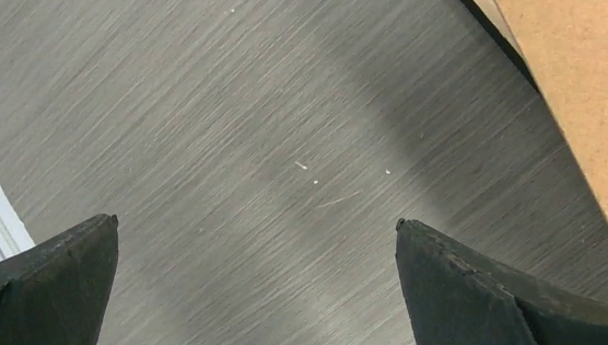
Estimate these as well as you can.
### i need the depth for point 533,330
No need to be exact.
About 3 inches.

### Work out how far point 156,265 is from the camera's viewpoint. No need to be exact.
About 16 inches.

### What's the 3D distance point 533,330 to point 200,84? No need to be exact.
About 14 inches.

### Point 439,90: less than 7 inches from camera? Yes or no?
No.

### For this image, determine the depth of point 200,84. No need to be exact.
About 16 inches.

